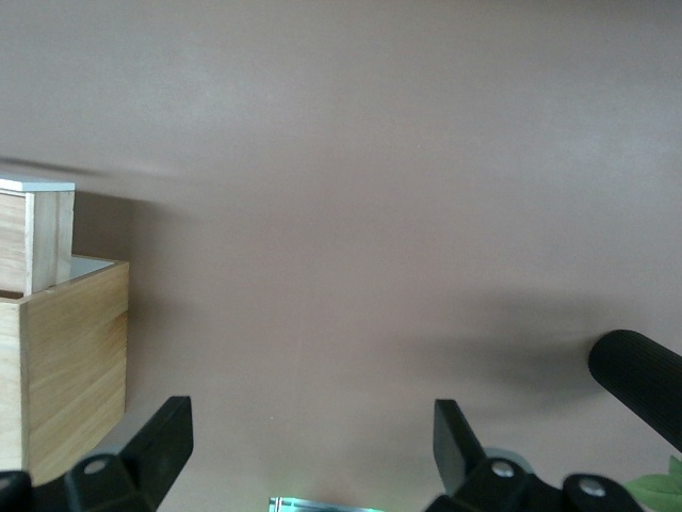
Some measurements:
**Please compute the straight-line distance between the surface at column 67, row 155 and the surface at column 223, row 429. I need it in cm. Leave out the unit.**
47.3

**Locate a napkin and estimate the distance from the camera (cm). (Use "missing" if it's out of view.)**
missing

**How far apart are the surface at column 549, row 72 and the surface at column 387, row 430 in real space, point to point in cm? Leave out the unit.**
57.2

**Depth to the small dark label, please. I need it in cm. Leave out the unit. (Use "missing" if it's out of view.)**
missing

**Check whether the camera can see a dark padded cylinder.**
yes

